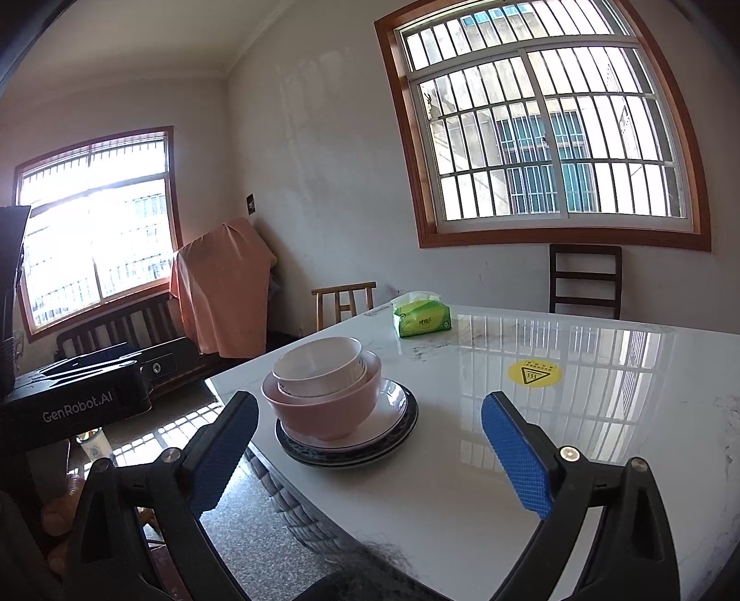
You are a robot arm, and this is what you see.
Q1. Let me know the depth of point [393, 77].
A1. Around 127.2 cm

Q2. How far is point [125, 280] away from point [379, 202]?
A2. Around 256.8 cm

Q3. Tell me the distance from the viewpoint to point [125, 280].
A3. Around 209.4 cm

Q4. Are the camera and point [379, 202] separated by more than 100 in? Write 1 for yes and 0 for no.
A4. 0

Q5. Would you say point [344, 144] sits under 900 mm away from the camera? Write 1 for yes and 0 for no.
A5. 0

